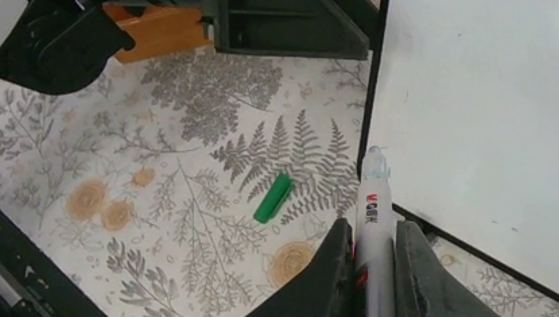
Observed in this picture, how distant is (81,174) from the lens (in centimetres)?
56.6

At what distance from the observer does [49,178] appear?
1.896ft

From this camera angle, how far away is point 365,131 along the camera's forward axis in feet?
1.279

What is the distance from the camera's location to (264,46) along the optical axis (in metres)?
0.344

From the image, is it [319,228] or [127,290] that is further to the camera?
[127,290]

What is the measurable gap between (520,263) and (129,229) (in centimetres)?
32.0

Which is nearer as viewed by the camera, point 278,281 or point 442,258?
point 442,258

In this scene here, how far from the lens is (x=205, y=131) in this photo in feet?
1.757

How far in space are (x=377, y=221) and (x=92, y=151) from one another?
0.476 m

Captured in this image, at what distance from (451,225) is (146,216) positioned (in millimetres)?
265

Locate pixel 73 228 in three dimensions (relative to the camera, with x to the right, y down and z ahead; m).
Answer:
(-0.173, 0.060, 0.536)

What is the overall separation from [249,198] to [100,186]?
14.9 centimetres

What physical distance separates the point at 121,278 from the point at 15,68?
0.189m

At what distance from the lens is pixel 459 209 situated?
1.167ft

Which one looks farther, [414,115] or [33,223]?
[33,223]

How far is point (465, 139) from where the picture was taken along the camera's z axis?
0.334 meters

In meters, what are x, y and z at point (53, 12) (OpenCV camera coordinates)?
(-0.131, -0.086, 0.371)

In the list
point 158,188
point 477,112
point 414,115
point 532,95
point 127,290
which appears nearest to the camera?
point 532,95

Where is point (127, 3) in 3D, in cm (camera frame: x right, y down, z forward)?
(-9.8, -10.2, 40.7)

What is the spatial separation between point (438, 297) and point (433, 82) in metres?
0.266

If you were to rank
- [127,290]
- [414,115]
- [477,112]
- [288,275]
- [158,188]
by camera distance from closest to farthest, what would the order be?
[477,112] < [414,115] < [288,275] < [127,290] < [158,188]

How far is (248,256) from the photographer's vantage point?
1.491ft

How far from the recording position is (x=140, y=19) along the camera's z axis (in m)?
0.572
